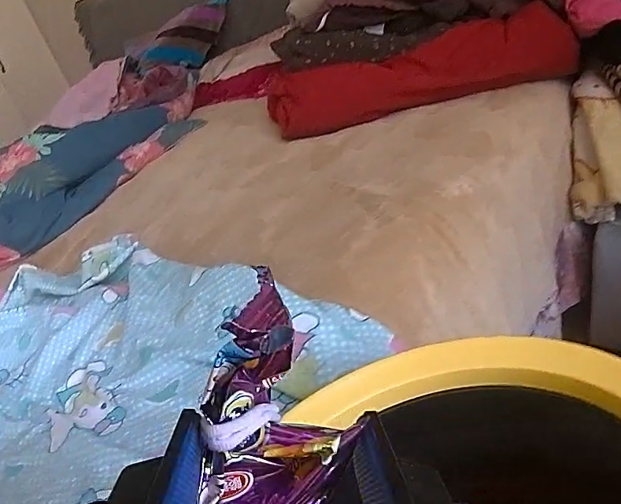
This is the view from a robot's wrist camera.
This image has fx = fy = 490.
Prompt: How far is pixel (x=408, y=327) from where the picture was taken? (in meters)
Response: 0.382 m.

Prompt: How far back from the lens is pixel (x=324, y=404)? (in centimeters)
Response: 25.8 cm.

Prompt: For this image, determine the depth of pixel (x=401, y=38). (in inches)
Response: 29.9 in.

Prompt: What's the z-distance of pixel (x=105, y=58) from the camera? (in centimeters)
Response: 208.4 cm.

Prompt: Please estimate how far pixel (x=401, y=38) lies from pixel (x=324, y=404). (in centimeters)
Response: 68.9 cm.

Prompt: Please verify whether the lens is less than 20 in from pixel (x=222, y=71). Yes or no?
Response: No.

